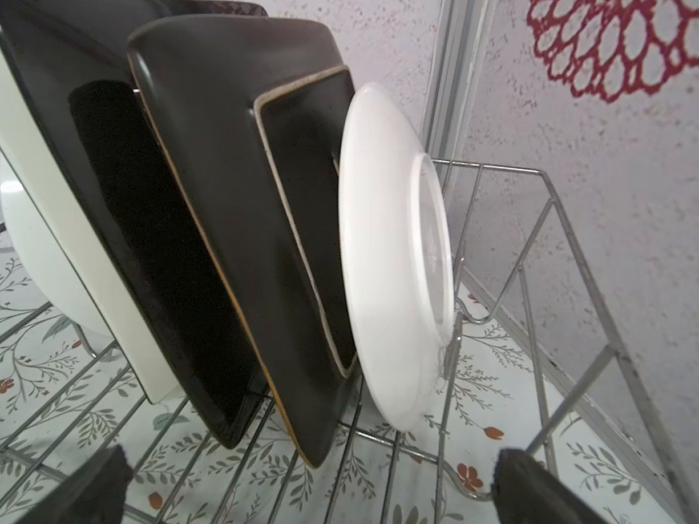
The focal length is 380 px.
Since the dark-backed plate at (243, 82) won't move, the white round plate at (395, 244) must go to the left in the image to meet it.
best vertical move in the frame to get closer to the white round plate at (395, 244): up
Vertical direction in the photo, the dark-backed plate at (243, 82) to the white round plate at (395, 244): down.
